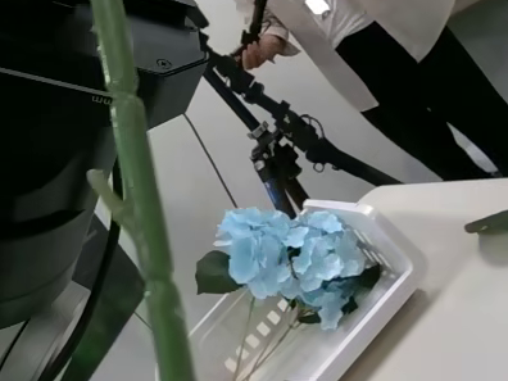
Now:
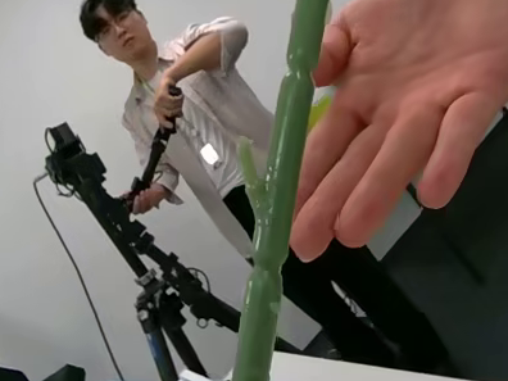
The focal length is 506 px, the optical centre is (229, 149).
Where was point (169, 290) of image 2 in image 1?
[283, 141]
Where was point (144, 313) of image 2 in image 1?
[260, 163]
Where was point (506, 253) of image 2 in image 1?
out of view
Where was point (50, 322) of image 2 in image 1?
[172, 192]
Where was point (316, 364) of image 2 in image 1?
[444, 187]
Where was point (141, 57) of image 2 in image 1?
out of view
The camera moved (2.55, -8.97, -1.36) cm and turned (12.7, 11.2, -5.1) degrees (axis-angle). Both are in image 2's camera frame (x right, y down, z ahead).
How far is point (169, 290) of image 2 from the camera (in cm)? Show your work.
In image 1: (283, 141)
Lens distortion: small
With the camera's turn undone = (283, 141) rotated by (-12.7, -11.2, 5.1) degrees = (179, 255)
Shift in y = 255 - 290 = -35 px
Pixels from centre = 255 - 149 = 106 px
Depth = (focal length * move down - pixels from centre * move ahead) / shift = (506 * (-8.97) - 106 * (-1.36)) / (-35) = (-4538.82 - (-144.16)) / (-35) = -4394.66 / (-35) = 125.6 cm
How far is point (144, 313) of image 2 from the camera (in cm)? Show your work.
In image 1: (260, 163)
Lens distortion: small
With the camera's turn undone = (260, 163) rotated by (-12.7, -11.2, 5.1) degrees = (153, 277)
Shift in y = 277 - 313 = -36 px
Pixels from centre = 277 - 149 = 128 px
Depth = (focal length * move down - pixels from centre * move ahead) / shift = (506 * (-8.97) - 128 * (-1.36)) / (-36) = (-4538.82 - (-174.08)) / (-36) = -4364.74 / (-36) = 121.2 cm
